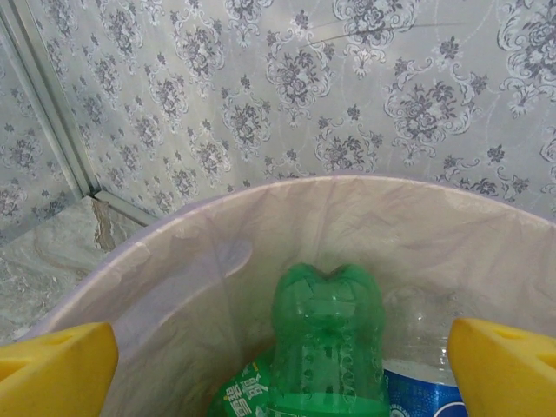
Is the arm lined up on the bin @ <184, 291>, give or take 4 centimeters? (Y/N)
Answer: N
How far left/right must the TCP travel to sit in line with the green bottle @ <344, 306>?
Answer: Right 3.0 centimeters
I need the approach-axis distance from the fingertips to the bin.
Answer: 6.9 centimeters
